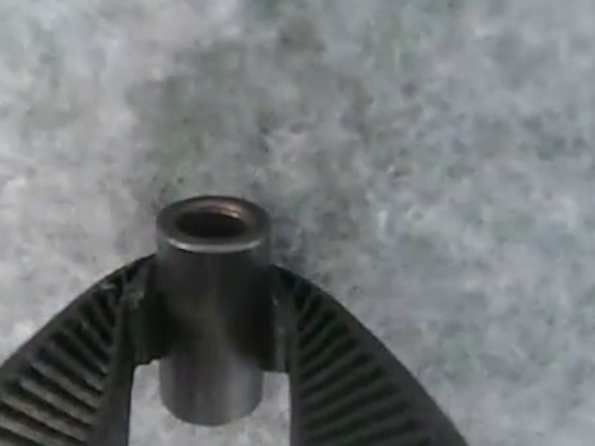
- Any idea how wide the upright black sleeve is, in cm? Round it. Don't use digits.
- two centimetres
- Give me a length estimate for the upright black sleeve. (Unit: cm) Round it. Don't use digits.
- four centimetres
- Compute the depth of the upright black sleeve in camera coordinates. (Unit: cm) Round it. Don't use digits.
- eleven centimetres
